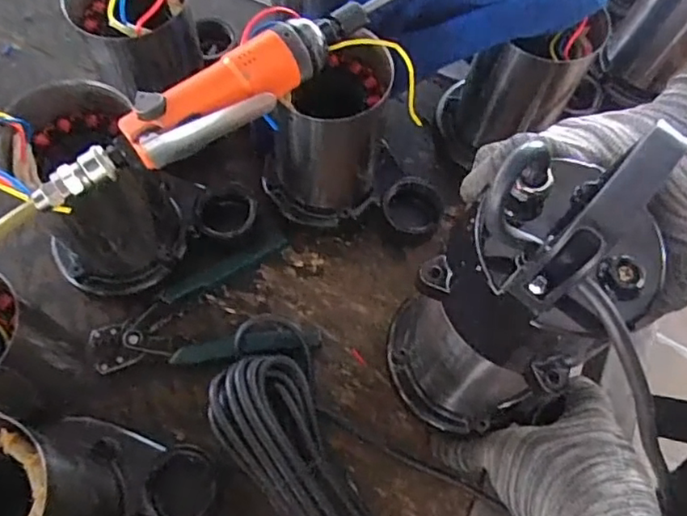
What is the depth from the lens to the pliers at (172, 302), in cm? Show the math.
Edge pixels: (87, 344), (285, 245)
Real size across the view ≈ 18.7 cm
Size in the image = sqrt((285 - 87)^2 + (344 - 245)^2) = 221 px
Focal length ≈ 590 px
Distance from the camera = focal length * real size / size in the image = 590 * 18.7 / 221 = 49.9 cm
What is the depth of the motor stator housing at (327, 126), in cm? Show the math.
Edge pixels: (348, 48), (315, 226)
Real size across the view ≈ 15.3 cm
Size in the image = sqrt((348 - 315)^2 + (226 - 48)^2) = 181 px
Distance from the camera = focal length * real size / size in the image = 590 * 15.3 / 181 = 49.9 cm
